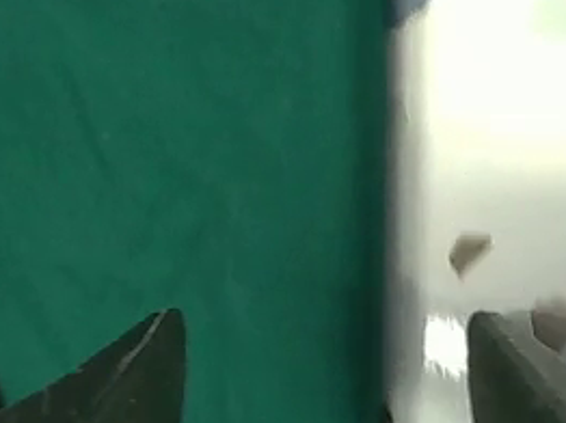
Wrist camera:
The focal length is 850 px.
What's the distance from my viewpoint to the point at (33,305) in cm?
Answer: about 27.4 cm
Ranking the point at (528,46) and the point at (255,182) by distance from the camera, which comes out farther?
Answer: the point at (255,182)
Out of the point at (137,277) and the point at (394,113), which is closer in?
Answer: the point at (394,113)
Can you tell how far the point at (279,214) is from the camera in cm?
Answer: about 18.4 cm
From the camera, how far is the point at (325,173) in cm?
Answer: about 17.2 cm
